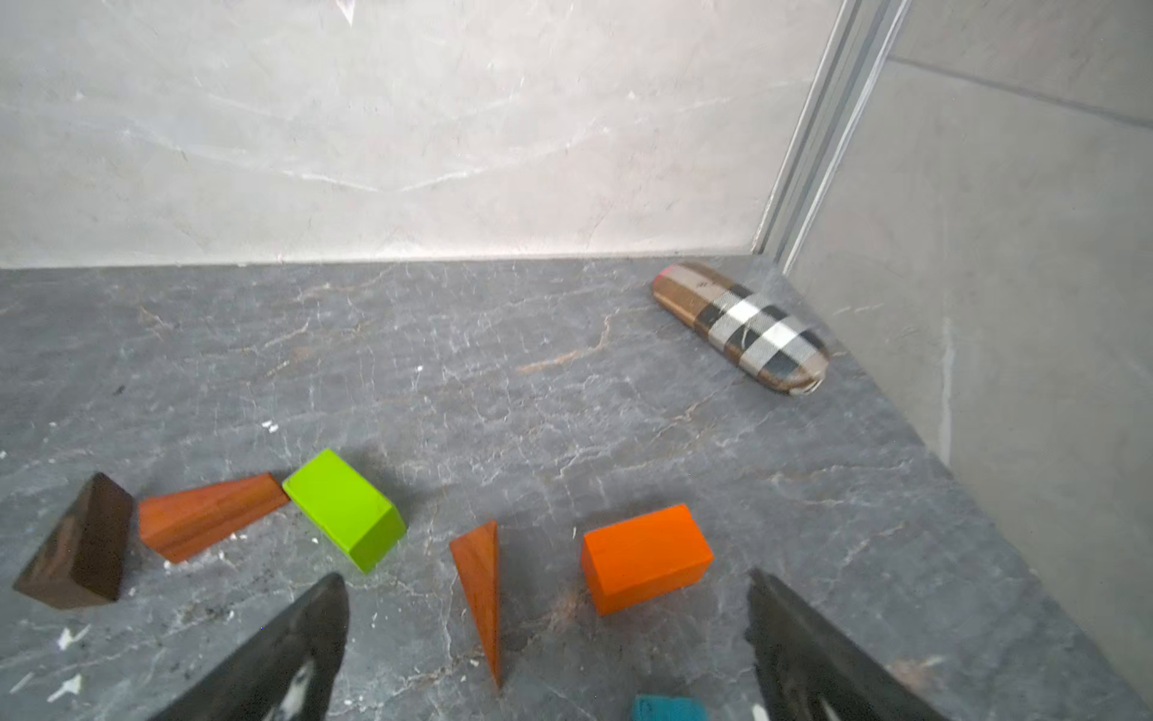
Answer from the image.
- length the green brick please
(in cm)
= 6.6
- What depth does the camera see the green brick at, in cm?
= 21.7
